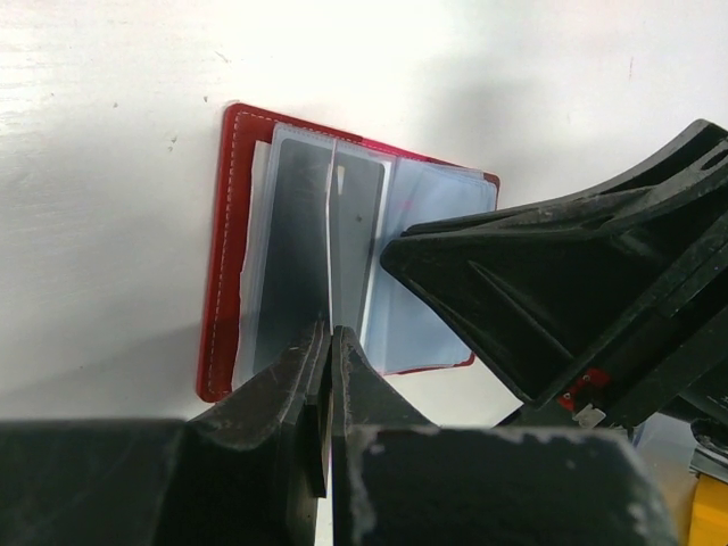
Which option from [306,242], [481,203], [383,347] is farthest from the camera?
[481,203]

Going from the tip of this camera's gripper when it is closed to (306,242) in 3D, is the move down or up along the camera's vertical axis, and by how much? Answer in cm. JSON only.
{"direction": "up", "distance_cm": 3.0}

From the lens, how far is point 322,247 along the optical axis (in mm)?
191

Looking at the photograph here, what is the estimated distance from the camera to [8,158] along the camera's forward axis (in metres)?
0.124

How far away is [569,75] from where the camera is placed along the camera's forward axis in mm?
305

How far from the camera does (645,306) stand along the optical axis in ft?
0.479

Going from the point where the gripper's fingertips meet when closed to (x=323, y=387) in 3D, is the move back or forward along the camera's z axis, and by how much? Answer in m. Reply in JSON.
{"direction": "back", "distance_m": 0.042}

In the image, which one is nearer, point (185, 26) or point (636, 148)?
point (185, 26)

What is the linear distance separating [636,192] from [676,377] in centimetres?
5.8

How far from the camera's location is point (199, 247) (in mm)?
163

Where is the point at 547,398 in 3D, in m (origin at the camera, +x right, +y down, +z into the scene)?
(0.063, 0.044, 0.172)

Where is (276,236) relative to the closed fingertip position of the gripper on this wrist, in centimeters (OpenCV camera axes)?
(-2.2, -3.1, 2.7)

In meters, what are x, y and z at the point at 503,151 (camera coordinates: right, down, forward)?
(0.076, -0.066, 0.272)

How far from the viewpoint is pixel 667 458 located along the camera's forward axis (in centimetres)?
60.4

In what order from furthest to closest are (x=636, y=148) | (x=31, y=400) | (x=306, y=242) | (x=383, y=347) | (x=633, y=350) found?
(x=636, y=148) > (x=383, y=347) > (x=306, y=242) > (x=633, y=350) > (x=31, y=400)

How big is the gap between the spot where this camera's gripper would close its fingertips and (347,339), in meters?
0.025

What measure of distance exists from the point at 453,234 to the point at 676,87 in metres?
0.369

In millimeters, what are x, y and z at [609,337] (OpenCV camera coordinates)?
(76, 20, 155)

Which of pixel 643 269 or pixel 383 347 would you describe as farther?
pixel 383 347

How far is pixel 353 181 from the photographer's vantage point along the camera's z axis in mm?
197

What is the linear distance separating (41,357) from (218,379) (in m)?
0.056

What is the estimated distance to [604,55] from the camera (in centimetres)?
33.2

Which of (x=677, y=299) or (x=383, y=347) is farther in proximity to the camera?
(x=383, y=347)

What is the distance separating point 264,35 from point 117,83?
0.175ft

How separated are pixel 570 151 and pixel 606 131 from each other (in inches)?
2.15

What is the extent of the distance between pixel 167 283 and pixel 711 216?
0.162 m

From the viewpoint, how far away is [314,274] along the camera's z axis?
190 millimetres
